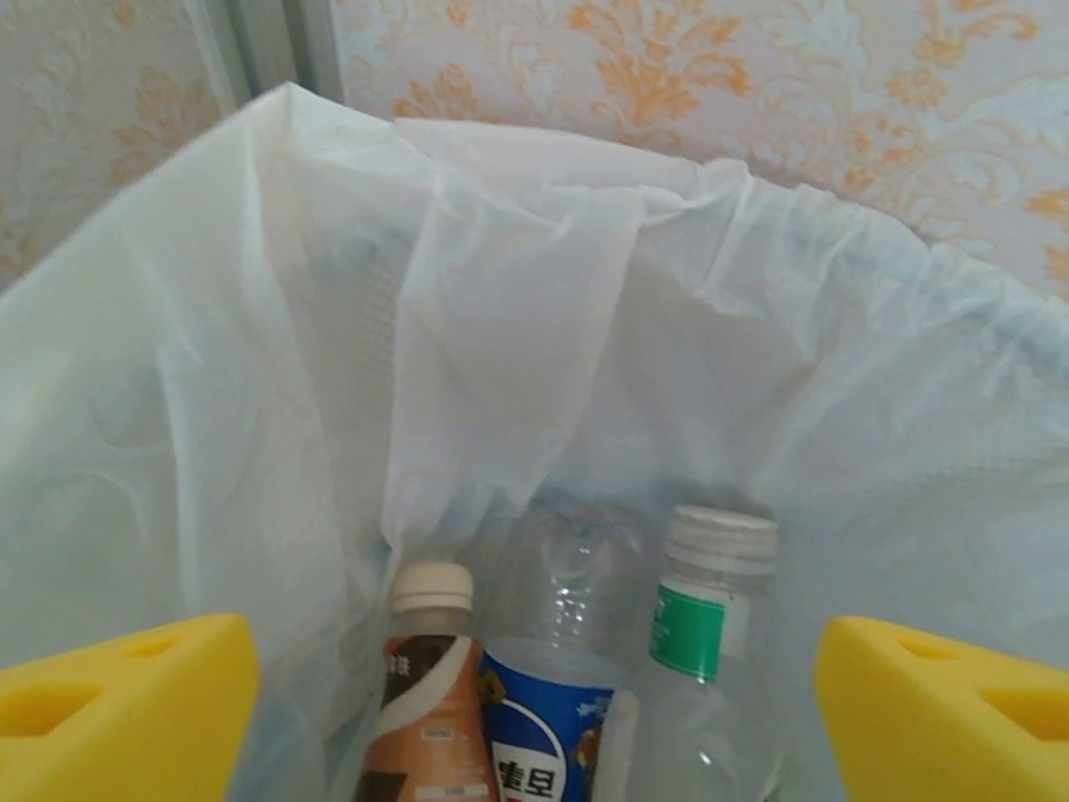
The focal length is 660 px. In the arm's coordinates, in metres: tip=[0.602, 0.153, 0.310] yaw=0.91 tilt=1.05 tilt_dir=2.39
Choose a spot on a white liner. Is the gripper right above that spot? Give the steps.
White liner: at (501, 318)
Where the gripper would land: (471, 758)
Error right in the image: about -0.003 m
Error up in the image: about 0.087 m
Image right, in the arm's axes = (cos(yaw), sin(yaw)) = (cos(0.91), sin(0.91)) = (0.614, 0.790)
Image up, in the arm's axes = (-sin(yaw), cos(yaw)) = (-0.790, 0.614)
Move = error right * image right + error up * image up = -0.003 * (0.614, 0.790) + 0.087 * (-0.790, 0.614) = (-0.071, 0.051) m
Goal = tip + move = (0.602, 0.153) + (-0.071, 0.051) = (0.531, 0.204) m
Length of the move = sqrt((-0.071)^2 + 0.051^2) = 0.087 m
Lined up (within 0.02 m)? 0.087 >= 0.02, so no
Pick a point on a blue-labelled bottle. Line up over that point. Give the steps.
Blue-labelled bottle: at (552, 730)
Where the gripper would land: (471, 758)
Error right in the image: about 0.032 m
Error up in the image: about 0.012 m
Image right, in the arm's axes = (cos(yaw), sin(yaw)) = (cos(0.91), sin(0.91)) = (0.614, 0.790)
Image up, in the arm's axes = (-sin(yaw), cos(yaw)) = (-0.790, 0.614)
Move = error right * image right + error up * image up = 0.032 * (0.614, 0.790) + 0.012 * (-0.790, 0.614) = (0.010, 0.033) m
Goal = tip + move = (0.602, 0.153) + (0.010, 0.033) = (0.612, 0.186) m
Length of the move = sqrt(0.010^2 + 0.033^2) = 0.034 m
Lined up before moving (within 0.02 m)? 0.034 >= 0.02, so no
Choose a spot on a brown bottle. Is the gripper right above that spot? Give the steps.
Brown bottle: at (421, 694)
Where the gripper would land: (471, 758)
Error right in the image: about -0.018 m
Error up in the image: about 0.020 m
Image right, in the arm's axes = (cos(yaw), sin(yaw)) = (cos(0.91), sin(0.91)) = (0.614, 0.790)
Image up, in the arm's axes = (-sin(yaw), cos(yaw)) = (-0.790, 0.614)
Move = error right * image right + error up * image up = -0.018 * (0.614, 0.790) + 0.020 * (-0.790, 0.614) = (-0.027, -0.002) m
Goal = tip + move = (0.602, 0.153) + (-0.027, -0.002) = (0.575, 0.151) m
Length of the move = sqrt((-0.027)^2 + (-0.002)^2) = 0.027 m
Lined up (within 0.02 m)? 0.027 >= 0.02, so no
